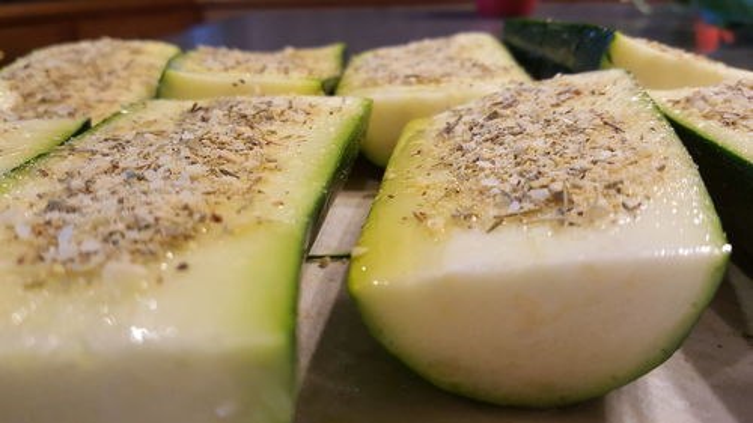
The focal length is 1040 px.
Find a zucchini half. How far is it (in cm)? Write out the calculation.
Pixel: (538, 244)
Endpoints: (360, 304), (704, 187)
Size in the image = √((704 − 360)² + (304 − 187)²) = 363 px
Physical size ≈ 5.5 cm
Depth = focal length × physical size / size in the image = 1040 × 5.5 / 363 = 15.8 cm
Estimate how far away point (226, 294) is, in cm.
14.7
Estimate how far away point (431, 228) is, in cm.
16.2
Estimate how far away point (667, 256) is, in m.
0.150
